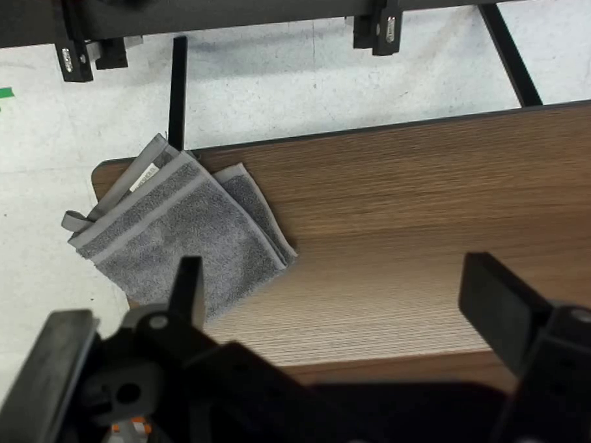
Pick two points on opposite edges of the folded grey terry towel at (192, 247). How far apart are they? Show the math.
Physical size ≈ 17.9 cm
Opposite edges: (126, 170), (238, 301)
Size in the image = √((238 - 126)² + (301 - 170)²) = 172 px
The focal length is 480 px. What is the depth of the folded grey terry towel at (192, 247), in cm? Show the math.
Depth = focal length · physical size / size in the image = 480 · 17.9 / 172 = 50.0 cm
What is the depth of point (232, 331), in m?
0.559
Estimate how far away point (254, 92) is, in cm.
112.5
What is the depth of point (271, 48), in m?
1.081
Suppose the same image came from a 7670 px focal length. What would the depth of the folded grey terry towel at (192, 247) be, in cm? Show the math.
Depth = focal length · physical size / size in the image = 7670 · 17.9 / 172 = 798.2 cm
